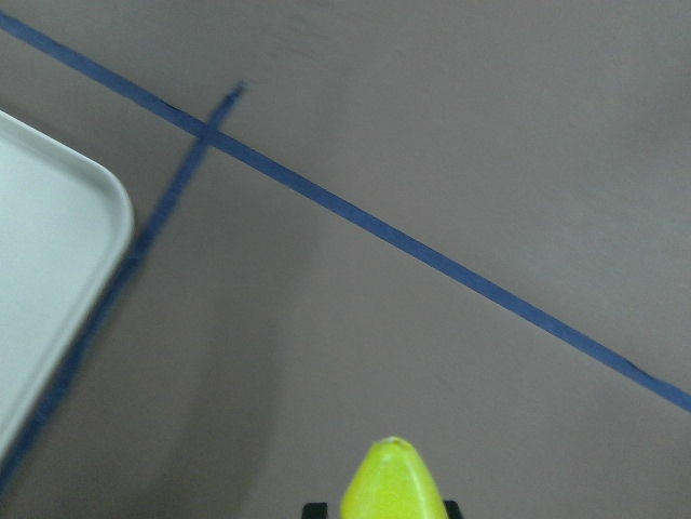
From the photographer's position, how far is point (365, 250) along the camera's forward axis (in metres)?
0.30

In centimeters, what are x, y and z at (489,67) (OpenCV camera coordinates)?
(9.6, -13.1, 33.7)

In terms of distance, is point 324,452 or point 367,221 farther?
point 367,221

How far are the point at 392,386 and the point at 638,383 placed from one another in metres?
0.16

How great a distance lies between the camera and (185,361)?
0.919ft

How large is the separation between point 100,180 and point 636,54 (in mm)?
369

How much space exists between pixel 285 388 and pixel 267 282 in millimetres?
62

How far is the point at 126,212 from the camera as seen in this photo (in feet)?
0.94

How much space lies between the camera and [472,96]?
1.089 feet

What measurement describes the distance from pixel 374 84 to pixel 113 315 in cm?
20.9

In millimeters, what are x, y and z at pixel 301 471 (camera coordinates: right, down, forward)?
(-25, 117, 282)

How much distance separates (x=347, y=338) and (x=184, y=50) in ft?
0.66

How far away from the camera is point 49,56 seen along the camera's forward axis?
0.29m

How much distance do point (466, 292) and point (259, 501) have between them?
0.559 ft

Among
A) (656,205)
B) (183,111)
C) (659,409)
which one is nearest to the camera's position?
(183,111)

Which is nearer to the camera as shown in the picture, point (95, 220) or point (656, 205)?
point (95, 220)

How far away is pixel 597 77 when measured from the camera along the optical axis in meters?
0.35

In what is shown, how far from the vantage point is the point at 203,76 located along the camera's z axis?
11.97 inches

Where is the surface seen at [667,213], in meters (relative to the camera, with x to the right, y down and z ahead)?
(0.221, -0.034, 0.344)

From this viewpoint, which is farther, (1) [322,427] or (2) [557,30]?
(2) [557,30]

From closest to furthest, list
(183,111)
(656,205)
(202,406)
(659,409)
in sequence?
(202,406), (183,111), (659,409), (656,205)

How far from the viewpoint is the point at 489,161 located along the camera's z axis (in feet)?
1.07

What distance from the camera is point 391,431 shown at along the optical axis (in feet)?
0.96
